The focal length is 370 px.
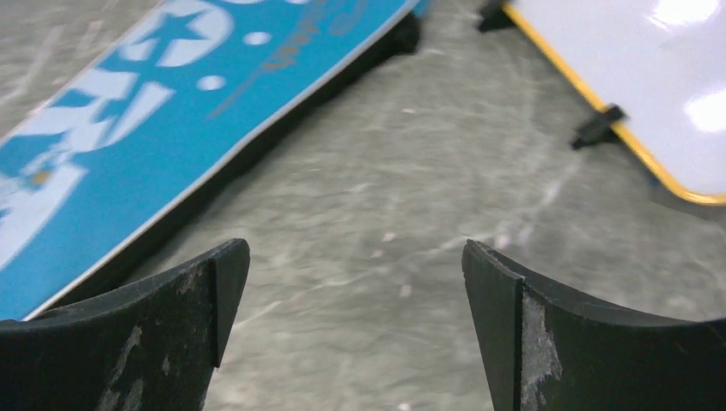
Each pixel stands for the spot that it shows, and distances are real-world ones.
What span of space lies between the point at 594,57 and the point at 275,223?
0.890ft

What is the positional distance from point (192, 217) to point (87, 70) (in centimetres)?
18.3

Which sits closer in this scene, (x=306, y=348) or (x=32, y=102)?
(x=306, y=348)

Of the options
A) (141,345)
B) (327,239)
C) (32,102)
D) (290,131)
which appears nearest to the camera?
(141,345)

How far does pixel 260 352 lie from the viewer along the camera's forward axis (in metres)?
0.228

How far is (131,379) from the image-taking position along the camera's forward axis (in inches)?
3.03

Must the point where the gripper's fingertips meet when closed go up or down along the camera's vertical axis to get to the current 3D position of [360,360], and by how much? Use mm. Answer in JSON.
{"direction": "down", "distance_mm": 76}

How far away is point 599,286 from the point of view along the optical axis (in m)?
0.238

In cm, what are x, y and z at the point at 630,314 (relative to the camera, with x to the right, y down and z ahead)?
(5.1, 2.2, 7.2)

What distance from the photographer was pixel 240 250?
14.2 cm

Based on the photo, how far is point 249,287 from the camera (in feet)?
0.814

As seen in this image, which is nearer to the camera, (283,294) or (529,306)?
(529,306)

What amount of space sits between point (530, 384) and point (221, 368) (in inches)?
7.72

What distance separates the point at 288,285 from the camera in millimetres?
247

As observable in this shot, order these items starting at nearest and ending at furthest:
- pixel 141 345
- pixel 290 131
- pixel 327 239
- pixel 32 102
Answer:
pixel 141 345, pixel 327 239, pixel 290 131, pixel 32 102

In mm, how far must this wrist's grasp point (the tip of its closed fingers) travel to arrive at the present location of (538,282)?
73

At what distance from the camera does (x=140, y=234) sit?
23.8 centimetres

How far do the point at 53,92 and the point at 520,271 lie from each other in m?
0.434

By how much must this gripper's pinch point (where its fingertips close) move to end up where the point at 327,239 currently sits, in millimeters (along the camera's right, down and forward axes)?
(-24, 6, 113)

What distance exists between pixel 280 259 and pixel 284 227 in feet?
0.079

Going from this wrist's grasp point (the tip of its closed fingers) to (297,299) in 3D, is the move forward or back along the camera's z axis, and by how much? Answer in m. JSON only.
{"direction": "forward", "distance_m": 0.094}

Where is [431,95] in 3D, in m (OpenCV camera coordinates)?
(0.054, -0.094, 0.321)

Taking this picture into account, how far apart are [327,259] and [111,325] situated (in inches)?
7.28

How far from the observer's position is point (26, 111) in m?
0.334

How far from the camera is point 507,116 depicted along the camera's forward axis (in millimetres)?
307

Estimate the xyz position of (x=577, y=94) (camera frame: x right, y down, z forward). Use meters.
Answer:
(0.177, -0.093, 0.315)

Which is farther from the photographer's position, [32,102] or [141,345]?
[32,102]
